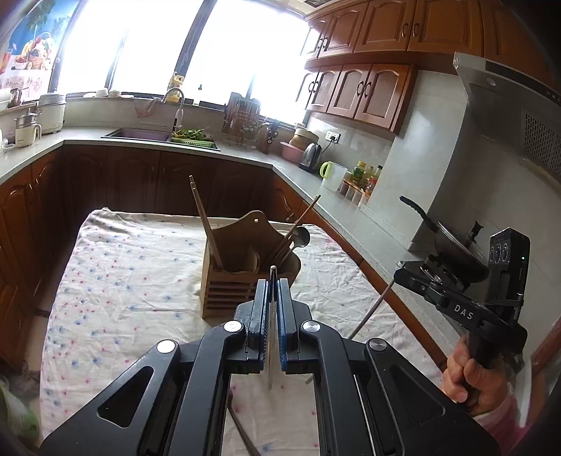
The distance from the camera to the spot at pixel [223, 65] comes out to 148.0 cm.
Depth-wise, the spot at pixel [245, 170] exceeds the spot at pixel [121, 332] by 108.8 cm.
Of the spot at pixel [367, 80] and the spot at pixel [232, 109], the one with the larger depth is the spot at pixel [232, 109].
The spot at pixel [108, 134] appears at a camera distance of 103.9 cm.
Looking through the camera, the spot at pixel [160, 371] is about 4.8 cm away.
